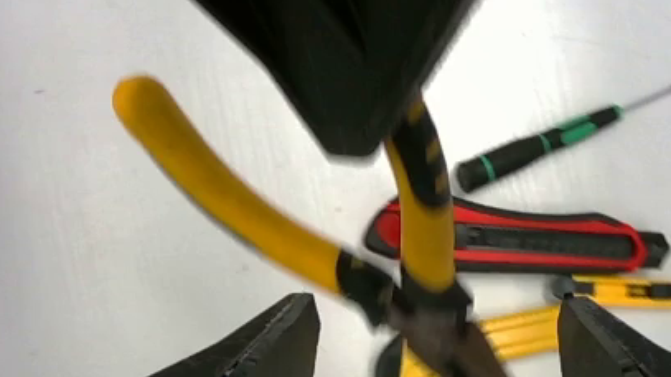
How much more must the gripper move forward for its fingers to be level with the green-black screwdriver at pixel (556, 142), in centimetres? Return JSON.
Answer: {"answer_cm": 17.2}
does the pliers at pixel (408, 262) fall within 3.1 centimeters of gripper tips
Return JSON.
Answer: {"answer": true}
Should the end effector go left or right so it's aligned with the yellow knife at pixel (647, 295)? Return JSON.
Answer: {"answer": "right"}
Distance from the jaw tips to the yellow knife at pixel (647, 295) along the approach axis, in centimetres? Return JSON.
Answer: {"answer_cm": 11.5}
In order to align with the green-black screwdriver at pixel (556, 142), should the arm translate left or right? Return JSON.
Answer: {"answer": "right"}
